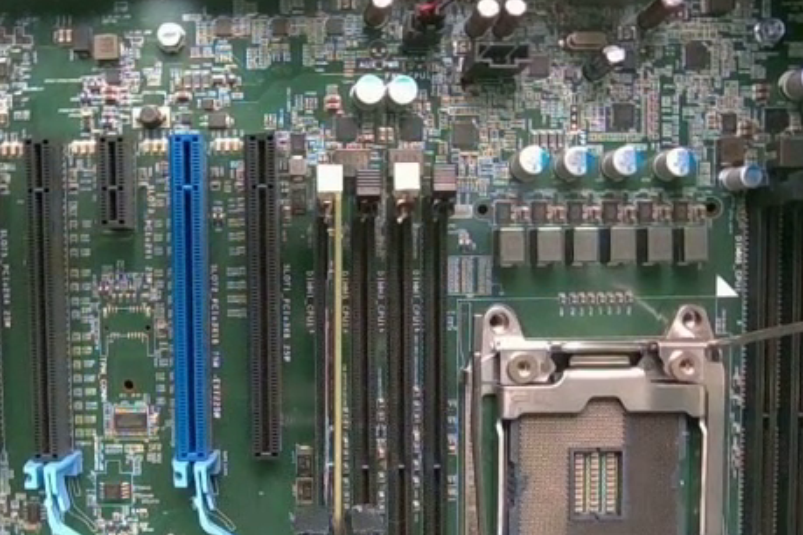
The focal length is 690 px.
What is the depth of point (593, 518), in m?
0.199
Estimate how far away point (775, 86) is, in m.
0.197
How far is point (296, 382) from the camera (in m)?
0.201
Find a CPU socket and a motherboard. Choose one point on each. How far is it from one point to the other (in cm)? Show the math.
CPU socket: pixel (599, 469), depth: about 19.9 cm
Motherboard: pixel (112, 341), depth: about 20.0 cm
Offset in the image plane: about 14.6 cm
Depth offset = 20.0 - 19.9 = 0.1 cm
Total distance = sqrt(offset in the image plane^2 + depth offset^2) = sqrt(14.6^2 + 0.1^2) = 14.6 cm
